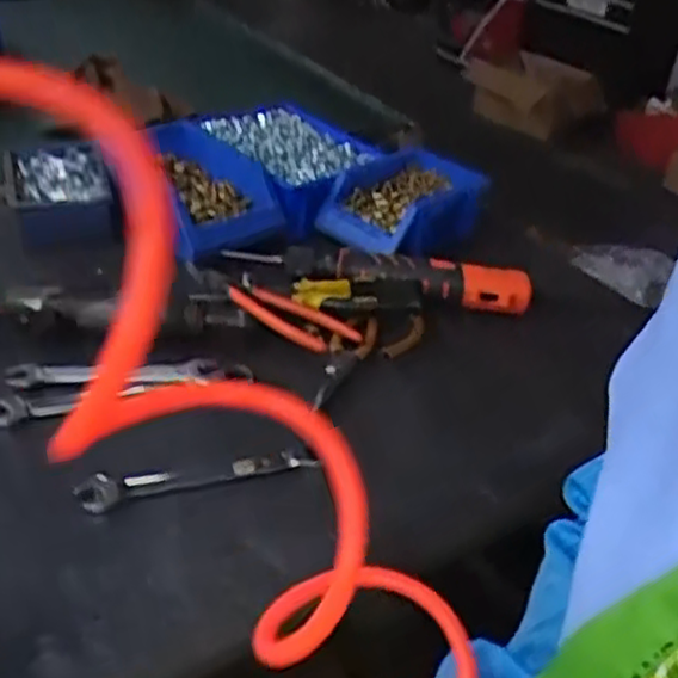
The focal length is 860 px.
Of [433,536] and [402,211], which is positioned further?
[402,211]

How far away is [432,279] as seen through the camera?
30.60 inches

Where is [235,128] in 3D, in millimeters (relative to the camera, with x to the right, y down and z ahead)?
(-112, -229, 934)

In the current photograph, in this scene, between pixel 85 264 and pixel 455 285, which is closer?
pixel 455 285

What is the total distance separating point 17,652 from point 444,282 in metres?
0.466

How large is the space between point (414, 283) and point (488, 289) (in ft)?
0.220

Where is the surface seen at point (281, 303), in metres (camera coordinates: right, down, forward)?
(-0.050, -0.030, 0.740)

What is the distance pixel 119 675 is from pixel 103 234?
49.8 cm

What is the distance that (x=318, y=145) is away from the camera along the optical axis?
0.955 meters

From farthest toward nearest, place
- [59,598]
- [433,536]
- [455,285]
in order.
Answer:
[455,285]
[433,536]
[59,598]

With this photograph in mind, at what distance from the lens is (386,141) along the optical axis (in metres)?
1.087

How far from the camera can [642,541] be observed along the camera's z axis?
28.1 centimetres

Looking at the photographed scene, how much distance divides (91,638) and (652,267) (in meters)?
1.538

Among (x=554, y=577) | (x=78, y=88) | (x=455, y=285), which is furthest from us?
(x=455, y=285)

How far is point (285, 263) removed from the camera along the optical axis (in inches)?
31.50

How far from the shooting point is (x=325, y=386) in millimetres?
677

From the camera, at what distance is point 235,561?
1.722 ft

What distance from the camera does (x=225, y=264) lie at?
0.779m

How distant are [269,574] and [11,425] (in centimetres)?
23.8

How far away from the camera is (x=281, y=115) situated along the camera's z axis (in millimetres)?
984

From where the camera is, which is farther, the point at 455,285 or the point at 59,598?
the point at 455,285

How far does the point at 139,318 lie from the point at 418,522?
36.7 centimetres

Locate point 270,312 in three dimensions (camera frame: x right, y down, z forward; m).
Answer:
(-0.057, -0.023, 0.720)
